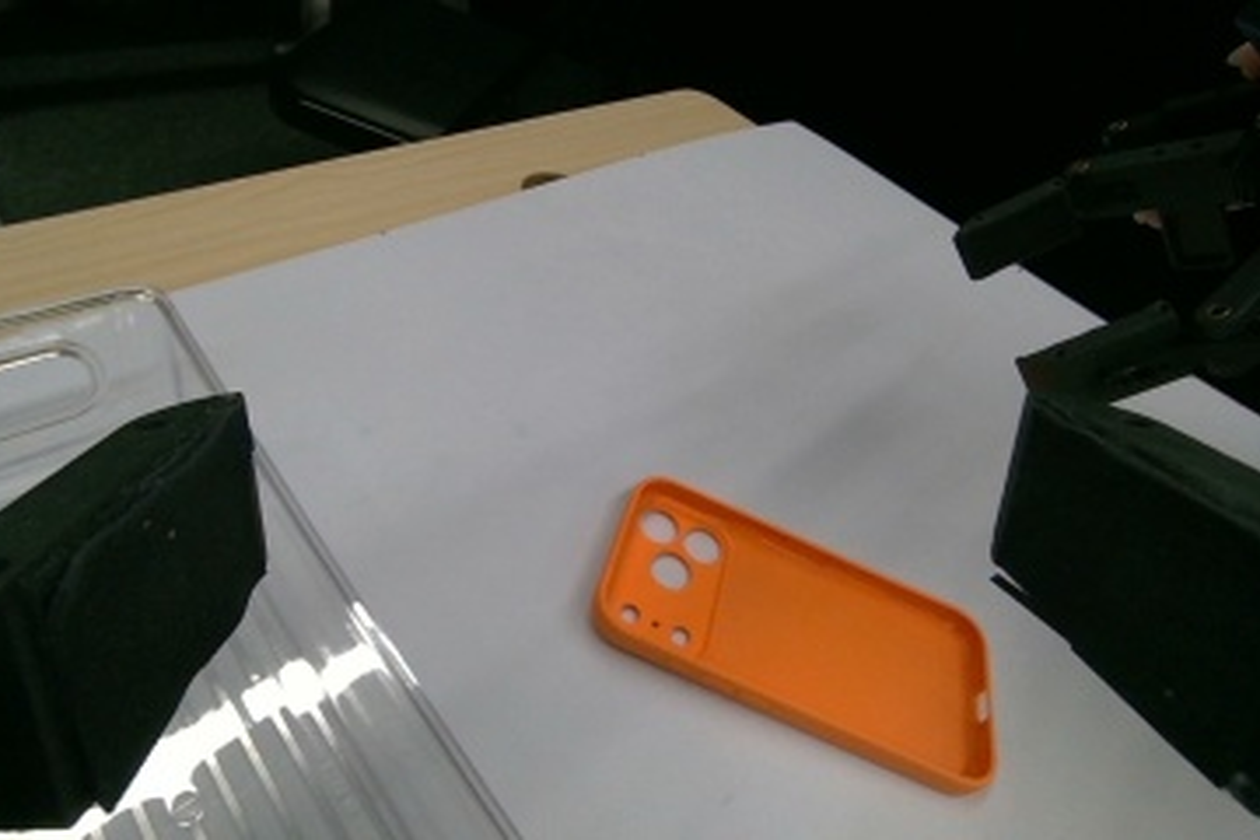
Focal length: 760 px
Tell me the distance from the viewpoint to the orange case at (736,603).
29.4 cm.
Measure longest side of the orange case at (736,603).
15.6 cm.
